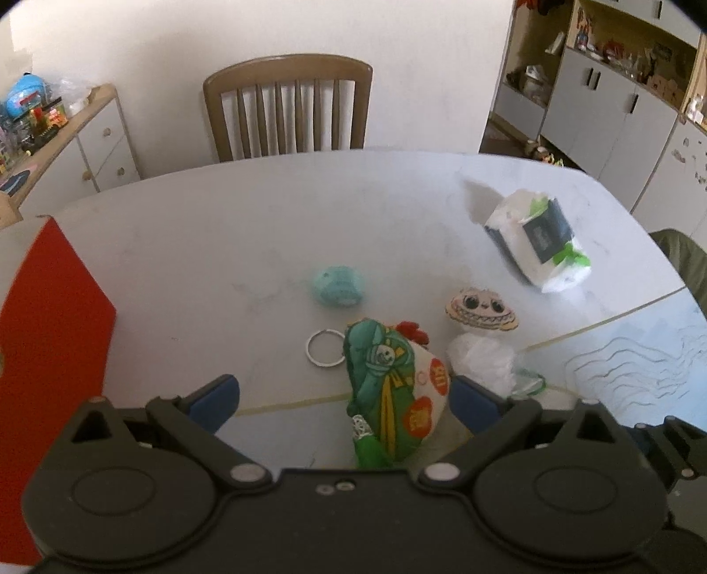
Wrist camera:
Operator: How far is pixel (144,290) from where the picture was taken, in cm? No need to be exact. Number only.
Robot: 25
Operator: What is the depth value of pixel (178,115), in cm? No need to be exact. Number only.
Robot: 71
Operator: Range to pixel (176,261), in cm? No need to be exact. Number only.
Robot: 27
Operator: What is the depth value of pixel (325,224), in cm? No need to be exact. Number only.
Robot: 30
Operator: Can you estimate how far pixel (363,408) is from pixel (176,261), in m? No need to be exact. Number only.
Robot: 0.22
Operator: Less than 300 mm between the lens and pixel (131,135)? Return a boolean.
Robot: false
